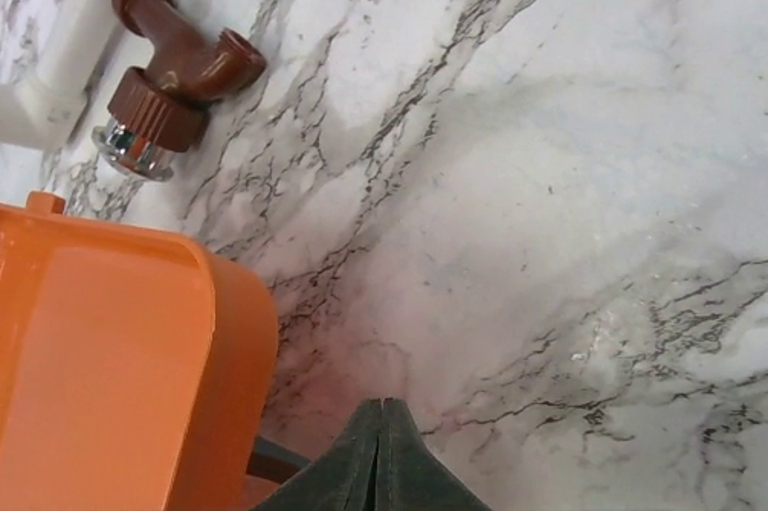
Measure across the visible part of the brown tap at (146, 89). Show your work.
True size ≈ 6.9 cm
Edges: (103, 154), (190, 25)
Apparent size = √((190 - 103)² + (154 - 25)²) = 156 px
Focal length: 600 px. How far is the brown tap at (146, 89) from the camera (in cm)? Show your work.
Depth = focal length · true size / apparent size = 600 · 6.9 / 156 = 26.5 cm
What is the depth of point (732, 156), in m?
0.15
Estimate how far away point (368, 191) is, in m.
0.22
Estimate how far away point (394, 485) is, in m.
0.09
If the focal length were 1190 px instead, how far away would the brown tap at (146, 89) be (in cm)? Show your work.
Depth = focal length · true size / apparent size = 1190 · 6.9 / 156 = 52.6 cm
